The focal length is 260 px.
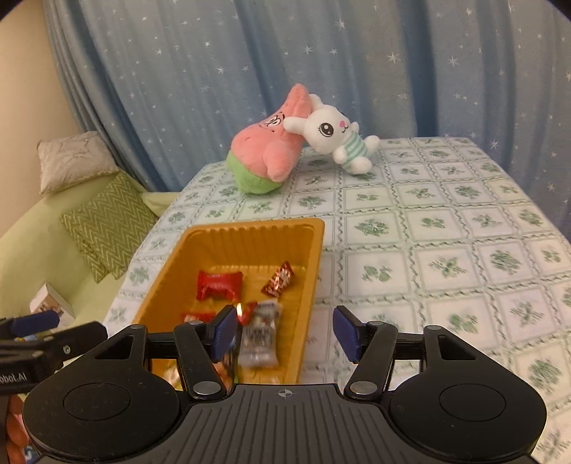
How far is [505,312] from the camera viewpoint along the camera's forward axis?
0.23 m

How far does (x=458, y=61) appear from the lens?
452 millimetres

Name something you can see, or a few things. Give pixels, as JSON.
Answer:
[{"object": "clear pack", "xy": [258, 339]}]

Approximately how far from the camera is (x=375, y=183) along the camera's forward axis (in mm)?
478

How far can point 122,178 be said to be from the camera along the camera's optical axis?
108.4cm

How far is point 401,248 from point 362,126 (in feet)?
1.68

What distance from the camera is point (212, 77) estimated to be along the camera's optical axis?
74.6 cm

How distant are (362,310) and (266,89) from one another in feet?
2.60

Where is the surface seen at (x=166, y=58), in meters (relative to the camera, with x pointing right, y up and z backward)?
(-0.443, 0.704, -0.739)

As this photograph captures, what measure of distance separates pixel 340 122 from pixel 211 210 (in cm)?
31.6

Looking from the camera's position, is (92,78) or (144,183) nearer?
(92,78)

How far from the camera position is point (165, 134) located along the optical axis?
104.6 cm

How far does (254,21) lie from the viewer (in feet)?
2.02

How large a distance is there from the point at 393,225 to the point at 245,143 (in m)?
0.31

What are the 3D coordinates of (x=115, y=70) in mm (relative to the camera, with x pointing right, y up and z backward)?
(-773, 809, -834)

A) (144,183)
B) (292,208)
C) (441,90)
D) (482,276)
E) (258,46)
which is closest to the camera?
(482,276)

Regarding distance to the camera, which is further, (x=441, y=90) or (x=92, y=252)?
(x=92, y=252)

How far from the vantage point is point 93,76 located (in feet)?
2.72
